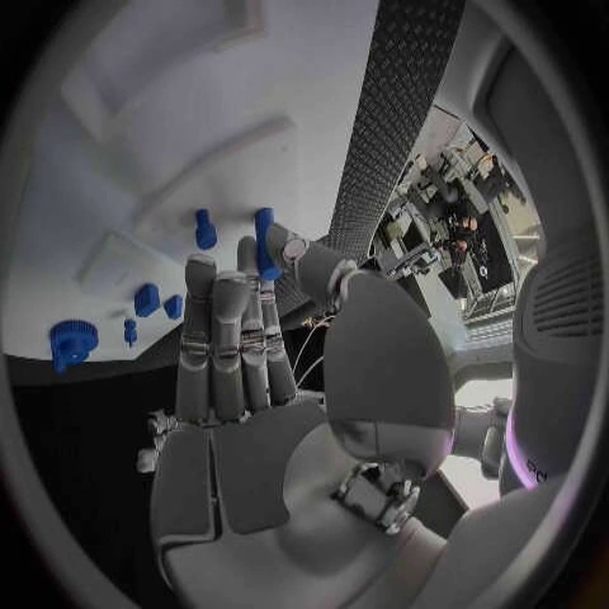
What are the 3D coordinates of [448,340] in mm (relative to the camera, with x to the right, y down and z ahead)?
(2907, 595, 2580)

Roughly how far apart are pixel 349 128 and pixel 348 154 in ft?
0.089

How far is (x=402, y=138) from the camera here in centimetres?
12.6

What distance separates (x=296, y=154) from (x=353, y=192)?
0.350 feet

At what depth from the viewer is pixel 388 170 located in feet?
0.554

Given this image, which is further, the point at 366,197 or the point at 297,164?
the point at 366,197

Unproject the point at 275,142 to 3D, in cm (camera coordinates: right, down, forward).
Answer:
(-1.5, -7.6, 8.3)

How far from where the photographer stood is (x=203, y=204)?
0.300ft

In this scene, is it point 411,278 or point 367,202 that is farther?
point 411,278

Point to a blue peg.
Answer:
(260, 237)

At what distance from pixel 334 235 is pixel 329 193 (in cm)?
10.4

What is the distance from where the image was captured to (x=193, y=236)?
0.108m

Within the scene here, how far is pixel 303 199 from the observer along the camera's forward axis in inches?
5.84

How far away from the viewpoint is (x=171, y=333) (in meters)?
0.235

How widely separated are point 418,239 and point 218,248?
1.421m

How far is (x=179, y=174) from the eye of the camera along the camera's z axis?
69 millimetres

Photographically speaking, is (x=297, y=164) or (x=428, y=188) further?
(x=428, y=188)

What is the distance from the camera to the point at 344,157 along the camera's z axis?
12.3cm
